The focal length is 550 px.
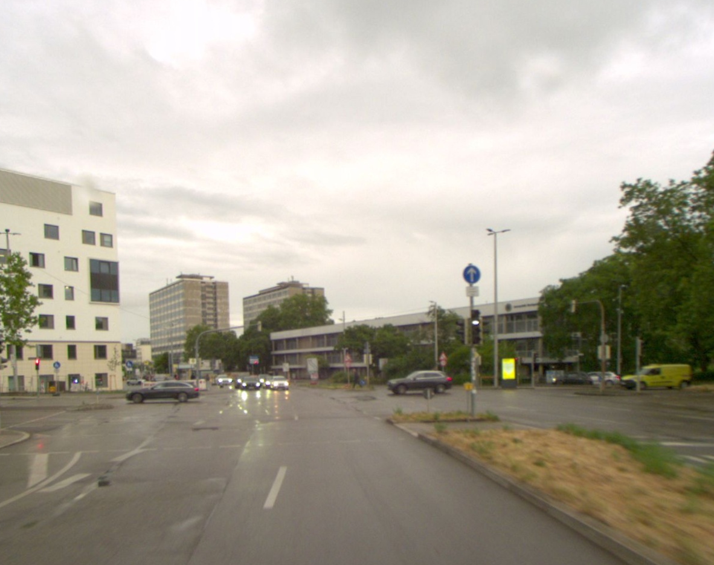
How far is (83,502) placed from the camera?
729cm

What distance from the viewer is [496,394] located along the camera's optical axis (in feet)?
129

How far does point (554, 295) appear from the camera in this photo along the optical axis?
2518 inches

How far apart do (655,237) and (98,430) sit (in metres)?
34.6

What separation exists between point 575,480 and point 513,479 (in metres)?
0.86

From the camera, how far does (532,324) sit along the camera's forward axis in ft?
253

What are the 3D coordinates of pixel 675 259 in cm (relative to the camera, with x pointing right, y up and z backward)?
(2030, 112, -3815)

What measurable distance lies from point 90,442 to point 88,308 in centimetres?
6136

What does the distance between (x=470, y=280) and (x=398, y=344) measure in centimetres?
6186

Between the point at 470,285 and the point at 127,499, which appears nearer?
the point at 127,499

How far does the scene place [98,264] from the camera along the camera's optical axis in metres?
71.5

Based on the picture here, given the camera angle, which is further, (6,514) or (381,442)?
(381,442)

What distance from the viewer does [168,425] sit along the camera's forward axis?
63.0 ft

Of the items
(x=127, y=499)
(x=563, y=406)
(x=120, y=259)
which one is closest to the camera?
(x=127, y=499)

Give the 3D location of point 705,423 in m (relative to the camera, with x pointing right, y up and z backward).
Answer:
(11.24, -4.69, -18.28)

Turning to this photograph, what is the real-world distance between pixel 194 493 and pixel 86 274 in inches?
2775

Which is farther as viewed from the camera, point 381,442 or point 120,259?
point 120,259

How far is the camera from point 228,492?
25.6 ft

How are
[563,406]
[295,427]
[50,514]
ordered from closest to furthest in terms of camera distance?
1. [50,514]
2. [295,427]
3. [563,406]

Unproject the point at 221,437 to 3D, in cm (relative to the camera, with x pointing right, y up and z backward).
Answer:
(-388, -439, -1479)

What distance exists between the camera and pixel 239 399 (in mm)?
36502

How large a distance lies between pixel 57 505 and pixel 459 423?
12.4 m

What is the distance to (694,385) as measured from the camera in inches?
1641
